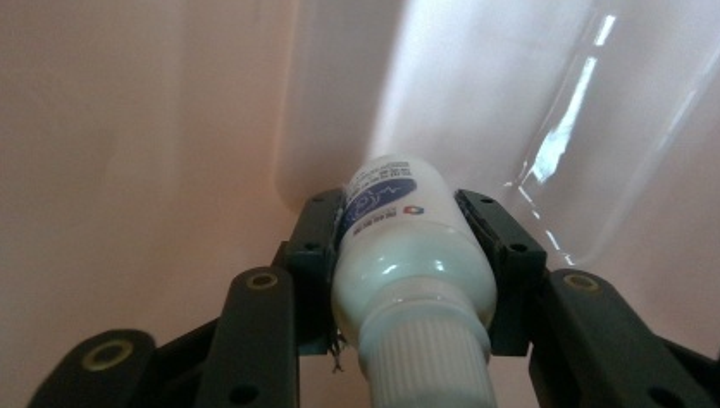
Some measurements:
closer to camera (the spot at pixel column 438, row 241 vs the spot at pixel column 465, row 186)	the spot at pixel column 438, row 241
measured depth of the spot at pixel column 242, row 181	15.8 cm
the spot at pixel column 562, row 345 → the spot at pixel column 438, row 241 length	2.6 cm
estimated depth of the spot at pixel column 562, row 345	6.1 cm
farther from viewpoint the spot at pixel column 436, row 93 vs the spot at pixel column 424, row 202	the spot at pixel column 436, row 93
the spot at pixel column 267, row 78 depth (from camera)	13.9 cm
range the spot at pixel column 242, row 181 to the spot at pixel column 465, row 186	9.3 cm
